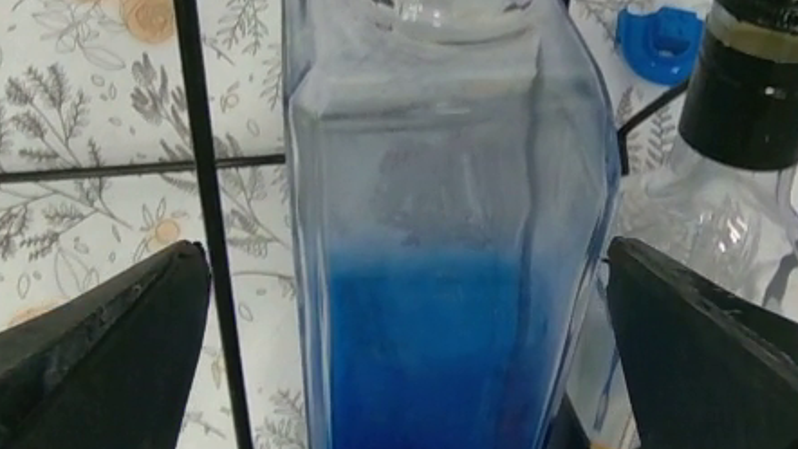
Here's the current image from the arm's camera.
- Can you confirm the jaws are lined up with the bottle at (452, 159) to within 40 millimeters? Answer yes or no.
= yes
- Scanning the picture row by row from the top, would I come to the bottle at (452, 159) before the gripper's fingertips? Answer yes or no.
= yes
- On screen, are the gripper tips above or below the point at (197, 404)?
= above
